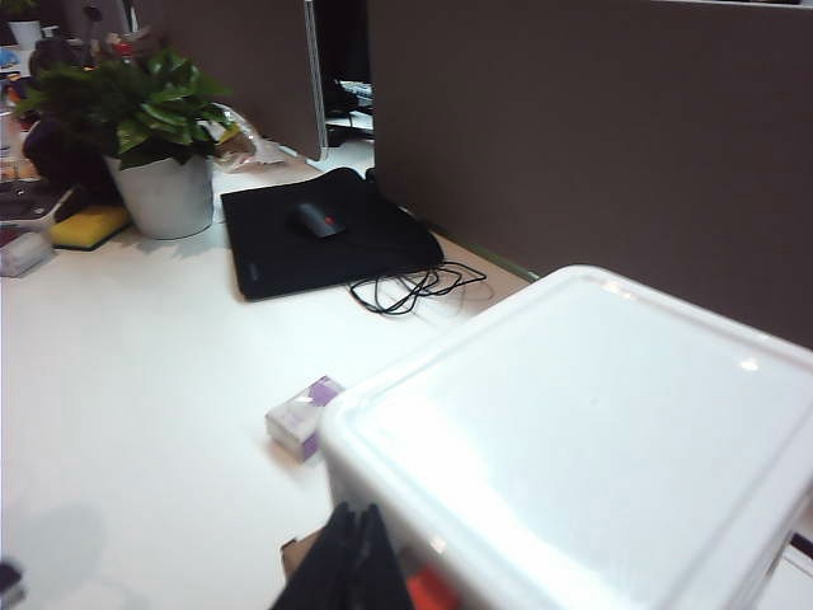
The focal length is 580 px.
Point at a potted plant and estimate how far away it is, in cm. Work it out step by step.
Pixel: (159, 191)
Opposite edges: (108, 165), (201, 72)
Apparent span = sqrt((201 - 108)^2 + (165 - 72)^2) = 132 px
Real span: about 19.3 cm
Distance from the camera = focal length * real span / apparent span = 580 * 19.3 / 132 = 84.8 cm
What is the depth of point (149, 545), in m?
0.451
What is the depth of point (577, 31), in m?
0.589
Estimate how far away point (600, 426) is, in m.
0.201
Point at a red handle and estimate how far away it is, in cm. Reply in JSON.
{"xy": [427, 590], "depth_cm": 17.7}
